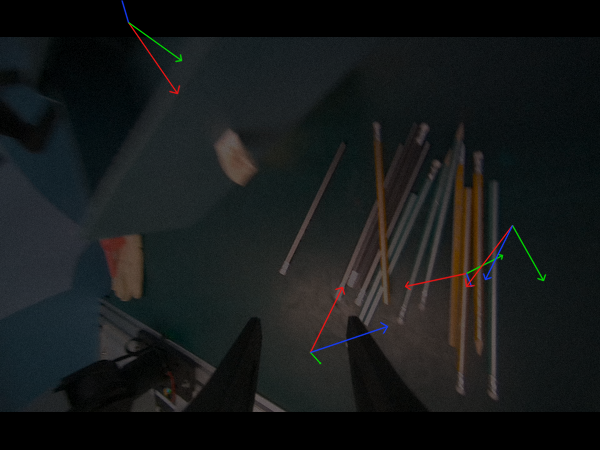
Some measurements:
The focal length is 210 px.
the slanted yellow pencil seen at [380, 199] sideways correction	9 centimeters right
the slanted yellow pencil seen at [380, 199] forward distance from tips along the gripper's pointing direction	17 centimeters
